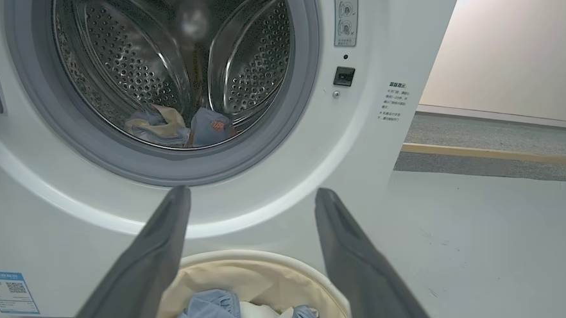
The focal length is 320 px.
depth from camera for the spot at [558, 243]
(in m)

0.984 m

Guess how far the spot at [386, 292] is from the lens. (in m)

0.067 m

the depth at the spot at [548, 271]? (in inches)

34.4 in

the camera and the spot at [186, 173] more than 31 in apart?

no

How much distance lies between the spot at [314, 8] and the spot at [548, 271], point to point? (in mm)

994 mm

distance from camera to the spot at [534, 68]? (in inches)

57.5 in

